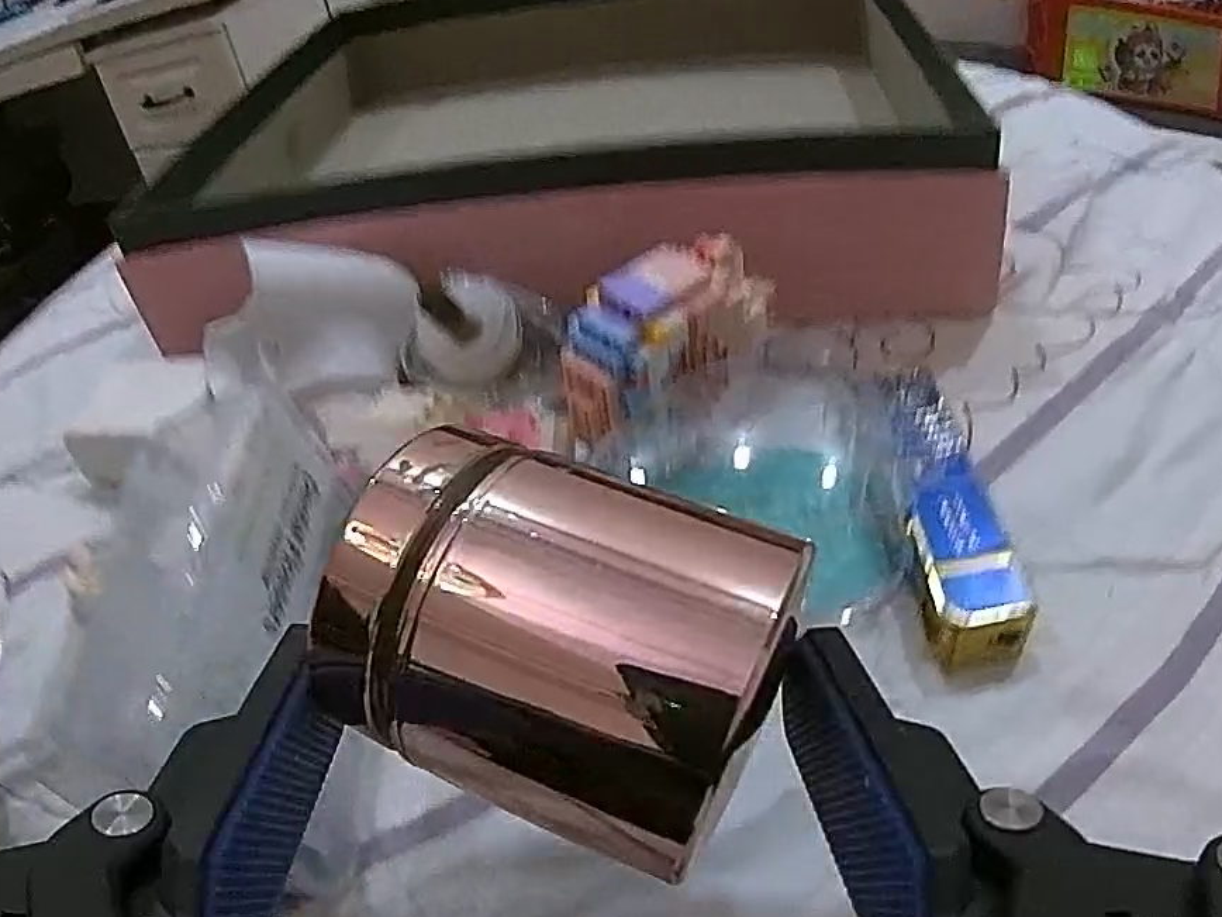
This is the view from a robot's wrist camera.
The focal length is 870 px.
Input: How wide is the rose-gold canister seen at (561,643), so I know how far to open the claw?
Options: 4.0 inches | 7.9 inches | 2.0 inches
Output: 2.0 inches
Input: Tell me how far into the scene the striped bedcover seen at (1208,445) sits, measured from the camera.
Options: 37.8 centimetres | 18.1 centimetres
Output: 18.1 centimetres
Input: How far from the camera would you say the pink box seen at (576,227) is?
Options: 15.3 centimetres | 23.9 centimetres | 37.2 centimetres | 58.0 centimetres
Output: 23.9 centimetres
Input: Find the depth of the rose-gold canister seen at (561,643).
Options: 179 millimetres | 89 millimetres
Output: 89 millimetres
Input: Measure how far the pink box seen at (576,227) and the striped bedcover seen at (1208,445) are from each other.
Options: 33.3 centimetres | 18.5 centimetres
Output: 18.5 centimetres
